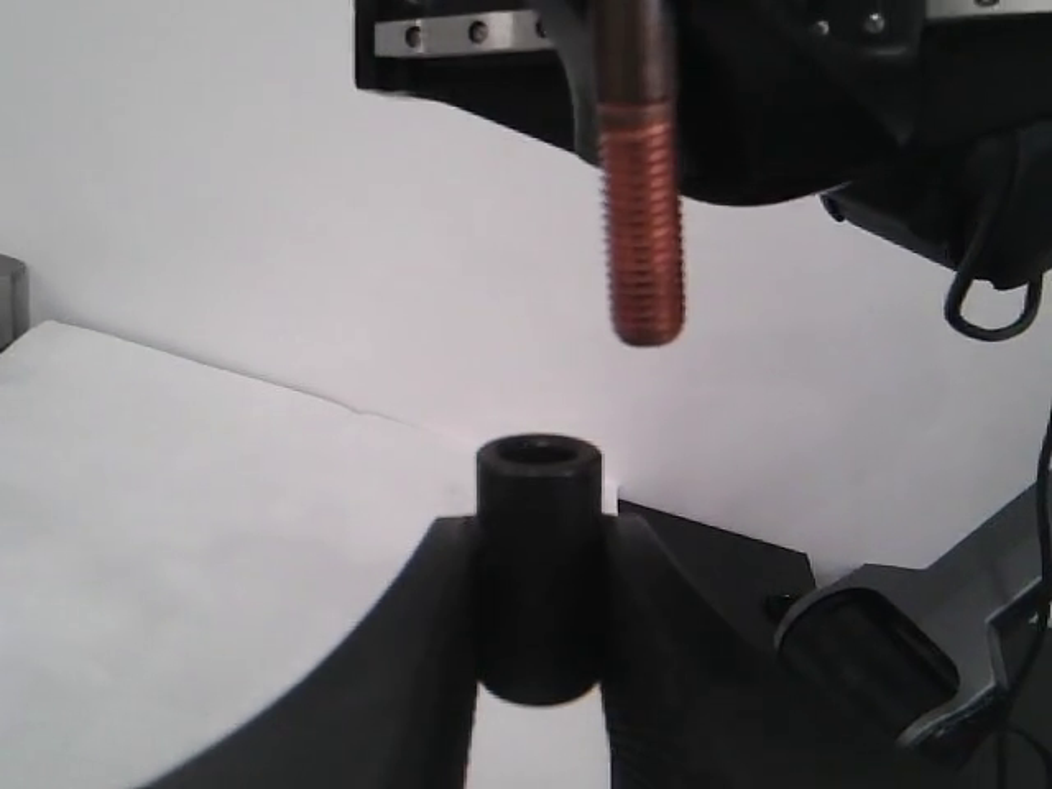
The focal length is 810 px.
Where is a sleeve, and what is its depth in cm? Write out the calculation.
Pixel: (539, 567)
Edges: (539, 706), (543, 434)
Apparent size = sqrt((543 - 539)**2 + (706 - 434)**2) = 272 px
True size ~ 3.6 cm
Distance = focal length * true size / apparent size = 810 * 3.6 / 272 = 10.7 cm
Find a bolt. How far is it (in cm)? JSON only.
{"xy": [636, 198], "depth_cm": 10.2}
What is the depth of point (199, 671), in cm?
49.1
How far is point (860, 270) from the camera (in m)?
0.653
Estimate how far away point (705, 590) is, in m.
0.690
